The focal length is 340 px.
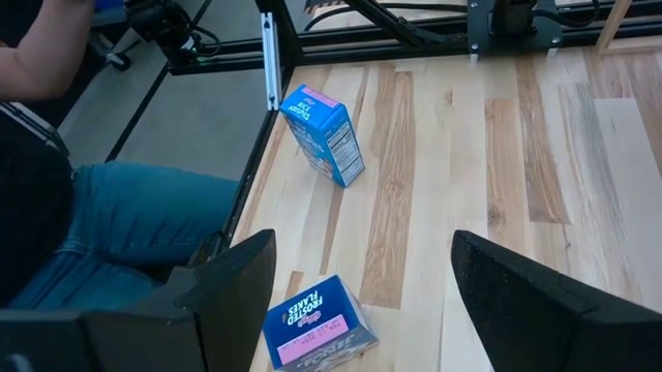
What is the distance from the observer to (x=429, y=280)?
0.368 meters

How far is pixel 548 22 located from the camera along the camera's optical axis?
1.600ft

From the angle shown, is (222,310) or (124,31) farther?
(124,31)

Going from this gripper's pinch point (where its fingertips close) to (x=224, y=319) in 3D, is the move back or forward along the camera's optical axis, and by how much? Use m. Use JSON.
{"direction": "back", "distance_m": 0.040}

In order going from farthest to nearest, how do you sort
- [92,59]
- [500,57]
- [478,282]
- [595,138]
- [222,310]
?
[92,59] → [500,57] → [595,138] → [478,282] → [222,310]

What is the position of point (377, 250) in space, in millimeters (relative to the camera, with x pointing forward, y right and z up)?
(400, 52, -72)

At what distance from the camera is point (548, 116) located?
0.440m

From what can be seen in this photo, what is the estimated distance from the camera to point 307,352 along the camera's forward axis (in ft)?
0.804

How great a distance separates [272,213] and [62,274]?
1.250 feet

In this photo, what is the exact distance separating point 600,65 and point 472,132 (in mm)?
207

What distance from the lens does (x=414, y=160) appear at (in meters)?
0.454

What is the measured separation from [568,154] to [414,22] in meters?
0.334

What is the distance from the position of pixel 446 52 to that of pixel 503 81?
0.104 metres

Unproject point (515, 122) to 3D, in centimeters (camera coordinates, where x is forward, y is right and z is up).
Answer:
(44.8, 24.4, 9.1)

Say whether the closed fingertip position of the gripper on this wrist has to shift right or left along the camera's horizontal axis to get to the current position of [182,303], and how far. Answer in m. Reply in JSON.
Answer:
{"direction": "left", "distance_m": 0.038}

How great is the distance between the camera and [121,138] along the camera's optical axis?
2068mm

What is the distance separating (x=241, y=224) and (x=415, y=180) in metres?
0.243

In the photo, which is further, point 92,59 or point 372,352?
point 92,59

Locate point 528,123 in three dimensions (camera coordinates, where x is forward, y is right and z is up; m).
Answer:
(0.442, 0.258, 0.088)

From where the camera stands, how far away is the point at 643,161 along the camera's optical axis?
0.379 m

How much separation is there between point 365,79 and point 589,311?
544mm

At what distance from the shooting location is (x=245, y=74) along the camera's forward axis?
2102 millimetres

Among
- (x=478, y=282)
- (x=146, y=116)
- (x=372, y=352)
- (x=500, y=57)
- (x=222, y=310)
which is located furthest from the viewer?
(x=146, y=116)

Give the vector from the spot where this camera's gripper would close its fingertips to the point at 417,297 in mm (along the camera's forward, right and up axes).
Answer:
(252, 80, -97)

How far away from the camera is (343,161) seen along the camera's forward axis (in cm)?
41.7

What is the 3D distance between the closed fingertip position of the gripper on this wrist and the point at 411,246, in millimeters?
298

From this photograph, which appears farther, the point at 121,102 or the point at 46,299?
the point at 121,102
